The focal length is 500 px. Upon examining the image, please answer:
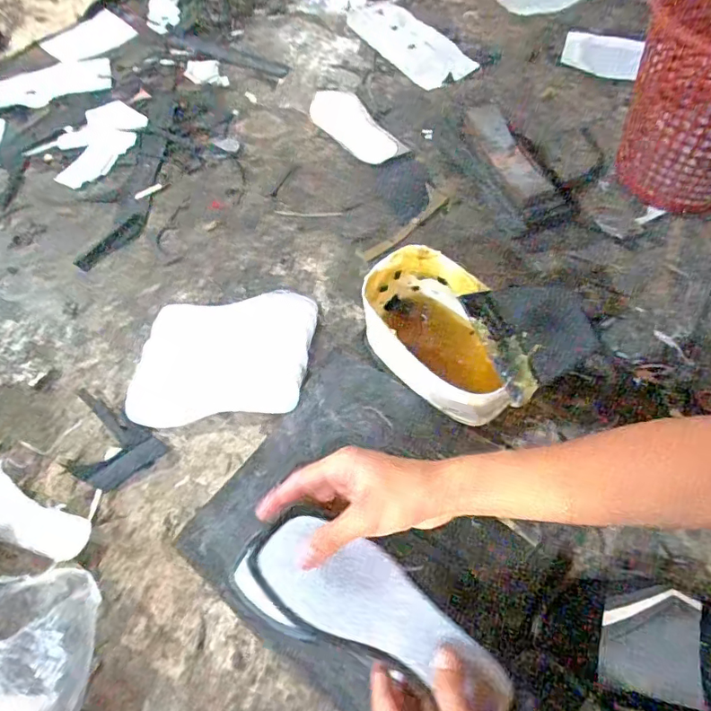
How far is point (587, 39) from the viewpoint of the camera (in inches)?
35.21

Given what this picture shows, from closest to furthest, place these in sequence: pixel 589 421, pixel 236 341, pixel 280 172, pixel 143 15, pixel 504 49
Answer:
1. pixel 589 421
2. pixel 236 341
3. pixel 280 172
4. pixel 504 49
5. pixel 143 15

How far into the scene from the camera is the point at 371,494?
0.372 m

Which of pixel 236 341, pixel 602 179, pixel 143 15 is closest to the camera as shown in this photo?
pixel 236 341

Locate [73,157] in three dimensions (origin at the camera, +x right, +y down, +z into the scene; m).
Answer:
(-0.489, -0.343, 0.861)

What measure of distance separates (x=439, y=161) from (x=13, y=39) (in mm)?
961

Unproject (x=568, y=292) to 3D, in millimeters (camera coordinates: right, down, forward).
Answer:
(285, -84, 664)

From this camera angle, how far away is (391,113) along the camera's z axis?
0.879 meters

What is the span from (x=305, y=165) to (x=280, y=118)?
127 millimetres

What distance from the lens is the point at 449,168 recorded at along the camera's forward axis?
0.774 metres

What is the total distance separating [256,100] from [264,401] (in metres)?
0.618

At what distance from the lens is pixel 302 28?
103.1 centimetres

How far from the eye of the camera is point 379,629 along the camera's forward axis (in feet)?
1.248

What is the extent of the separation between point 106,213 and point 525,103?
29.00 inches

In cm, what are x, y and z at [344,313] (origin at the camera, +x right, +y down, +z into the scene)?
(-1.5, -5.7, 68.0)

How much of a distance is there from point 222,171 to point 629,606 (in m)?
0.822

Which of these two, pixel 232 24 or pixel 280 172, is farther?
pixel 232 24

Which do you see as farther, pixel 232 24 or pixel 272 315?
pixel 232 24

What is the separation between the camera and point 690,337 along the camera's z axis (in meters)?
0.624

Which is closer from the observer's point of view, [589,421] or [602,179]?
[589,421]

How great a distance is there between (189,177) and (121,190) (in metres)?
0.113

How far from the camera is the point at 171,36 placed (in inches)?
40.56

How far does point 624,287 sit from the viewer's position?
66.7cm
